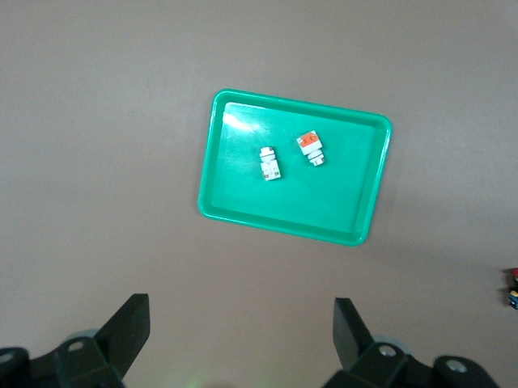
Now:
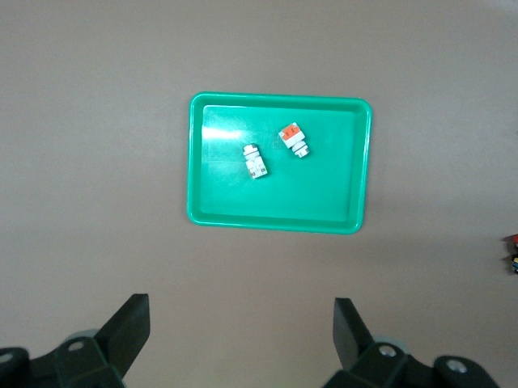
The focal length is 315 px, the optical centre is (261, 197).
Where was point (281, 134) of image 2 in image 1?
[299, 140]
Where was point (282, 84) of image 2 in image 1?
[306, 90]
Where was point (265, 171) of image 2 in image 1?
[278, 175]
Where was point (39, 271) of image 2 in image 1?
[49, 241]
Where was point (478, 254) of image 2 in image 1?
[476, 281]
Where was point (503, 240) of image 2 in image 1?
[503, 271]
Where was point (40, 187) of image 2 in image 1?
[59, 161]
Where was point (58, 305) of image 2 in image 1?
[64, 277]
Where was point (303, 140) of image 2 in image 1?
[319, 149]
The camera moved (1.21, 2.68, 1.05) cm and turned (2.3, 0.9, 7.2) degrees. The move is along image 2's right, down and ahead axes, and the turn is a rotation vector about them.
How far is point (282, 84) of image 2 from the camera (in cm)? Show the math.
In image 1: (306, 90)
Lens distortion: small
Without the rotation = (306, 90) rotated by (-2.3, -0.9, -7.2) degrees = (288, 100)
Disparity in y = 100 - 84 = 16 px
Pixels from centre = 100 - 197 = -97 px
Depth = (focal length * move down - pixels from centre * move ahead) / disparity = (315 * 2.68 - (-97) * 1.05) / 16 = (844.2 - (-101.85)) / 16 = 946.05 / 16 = 59.1 cm
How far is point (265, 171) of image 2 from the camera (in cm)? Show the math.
In image 1: (278, 175)
Lens distortion: small
Without the rotation = (278, 175) rotated by (-2.3, -0.9, -7.2) degrees = (271, 186)
Disparity in y = 186 - 171 = 15 px
Pixels from centre = 186 - 197 = -11 px
Depth = (focal length * move down - pixels from centre * move ahead) / disparity = (315 * 2.68 - (-11) * 1.05) / 15 = (844.2 - (-11.55)) / 15 = 855.75 / 15 = 57.0 cm
